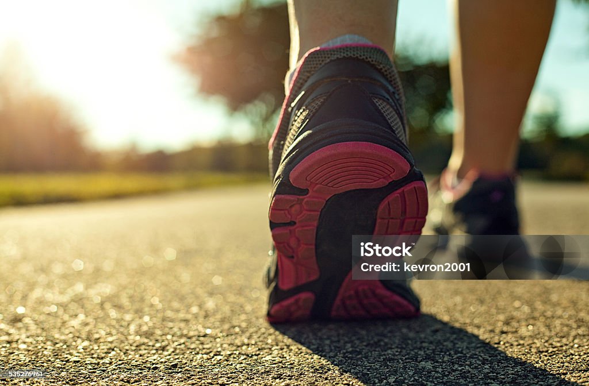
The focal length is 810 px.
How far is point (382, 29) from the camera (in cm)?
44.6
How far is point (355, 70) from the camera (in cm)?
42.6
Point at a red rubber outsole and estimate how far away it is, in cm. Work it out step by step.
Position in the image: (307, 214)
Edge pixels: (307, 318), (370, 143)
Size in the image = √((370 − 307)² + (318 − 143)²) = 186 px
Actual size ≈ 9.4 cm
Depth = focal length × actual size ÷ size in the image = 810 × 9.4 ÷ 186 = 40.9 cm
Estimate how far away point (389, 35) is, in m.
0.452
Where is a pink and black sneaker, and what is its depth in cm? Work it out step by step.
Position in the image: (339, 186)
Edge pixels: (329, 317), (351, 45)
Size in the image = √((351 − 329)² + (317 − 45)²) = 273 px
Actual size ≈ 14.1 cm
Depth = focal length × actual size ÷ size in the image = 810 × 14.1 ÷ 273 = 41.8 cm
